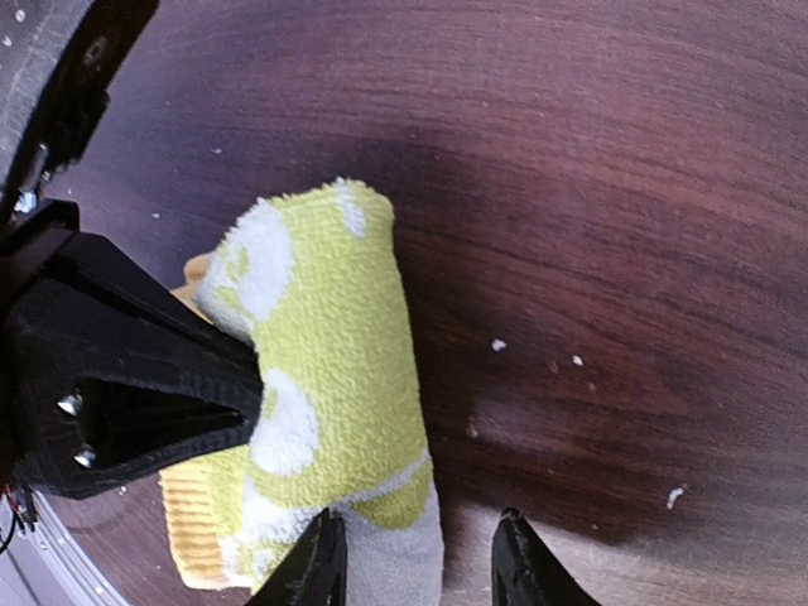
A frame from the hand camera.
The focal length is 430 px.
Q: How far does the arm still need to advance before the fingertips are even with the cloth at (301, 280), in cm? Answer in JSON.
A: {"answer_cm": 1.7}
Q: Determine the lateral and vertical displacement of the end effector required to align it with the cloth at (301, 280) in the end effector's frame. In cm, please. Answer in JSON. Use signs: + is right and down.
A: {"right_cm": -2.4, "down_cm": -5.6}
